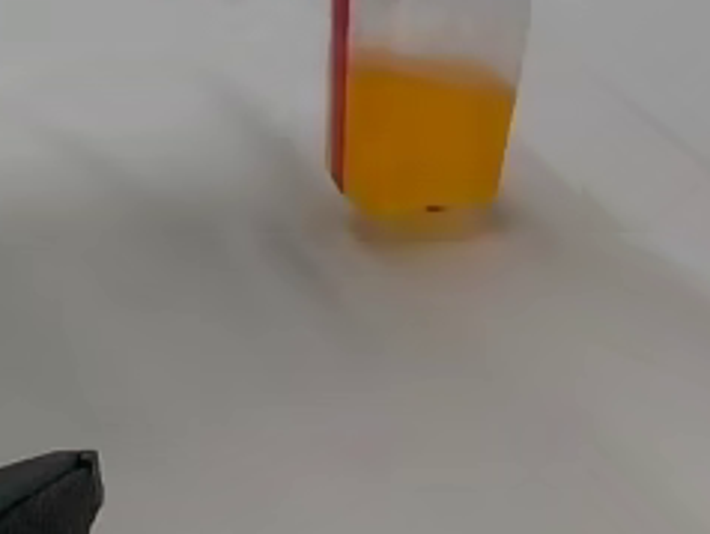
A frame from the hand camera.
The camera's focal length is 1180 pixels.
| the drink at x=428, y=120 range from camera (inches) | 15.5 |
| the drink at x=428, y=120 grip opening (inches) | 2.2 |
